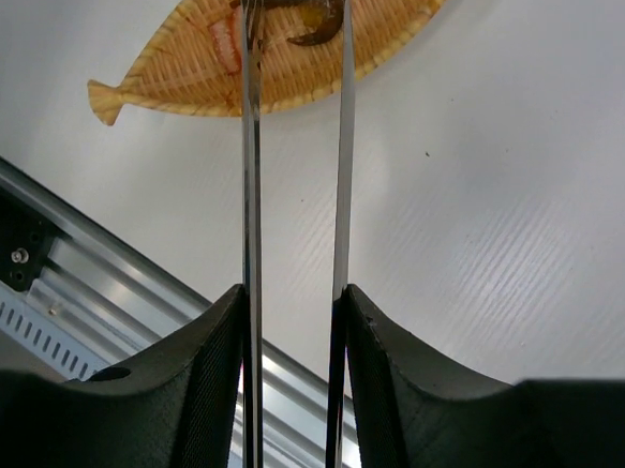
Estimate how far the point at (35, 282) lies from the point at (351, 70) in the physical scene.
Around 31.4 cm.

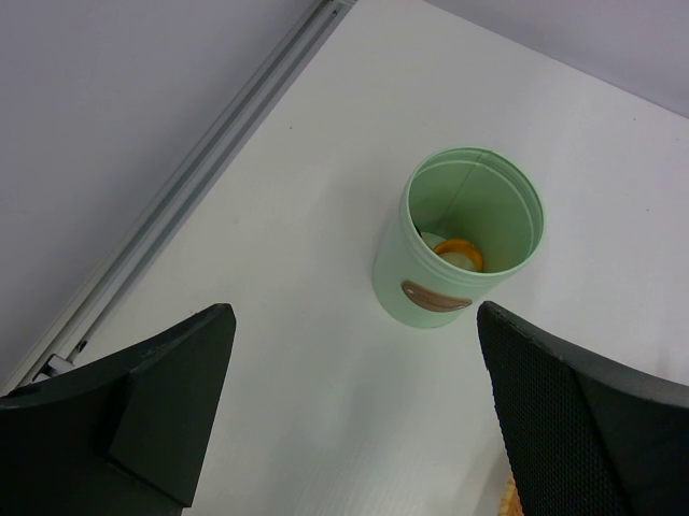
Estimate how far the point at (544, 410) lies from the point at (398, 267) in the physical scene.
Around 24.5 cm.

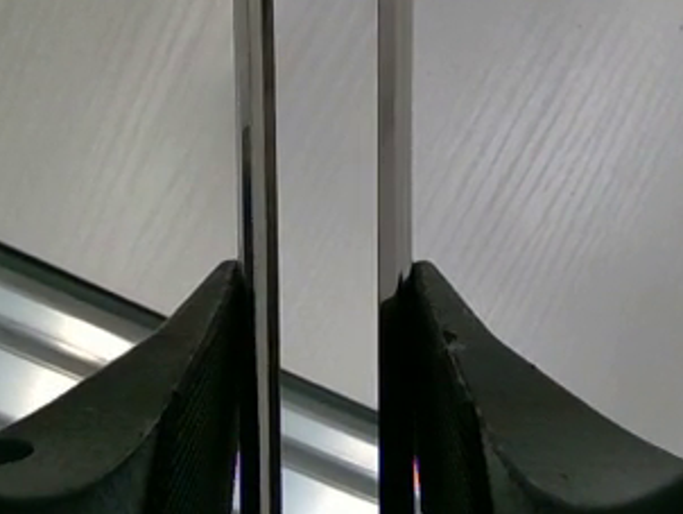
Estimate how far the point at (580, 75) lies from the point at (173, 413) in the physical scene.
Around 19.7 cm.

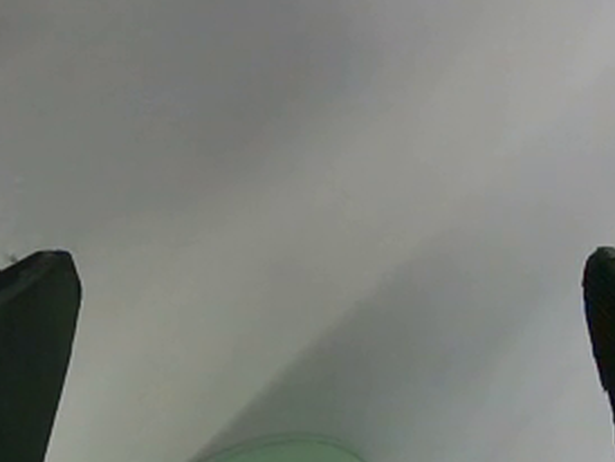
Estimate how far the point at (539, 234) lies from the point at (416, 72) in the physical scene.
Around 8.2 cm.

